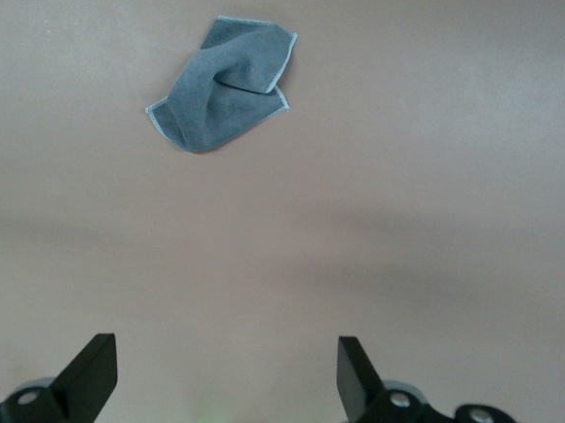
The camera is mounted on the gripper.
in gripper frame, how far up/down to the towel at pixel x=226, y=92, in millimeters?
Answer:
The up/down offset of the towel at pixel x=226, y=92 from the tool axis, in the tool frame, is 174 mm up.
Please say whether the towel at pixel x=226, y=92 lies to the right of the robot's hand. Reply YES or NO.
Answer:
NO.
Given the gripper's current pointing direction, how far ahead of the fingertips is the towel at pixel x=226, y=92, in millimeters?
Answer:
The remaining forward travel before the fingers are even with the towel at pixel x=226, y=92 is 375 mm.
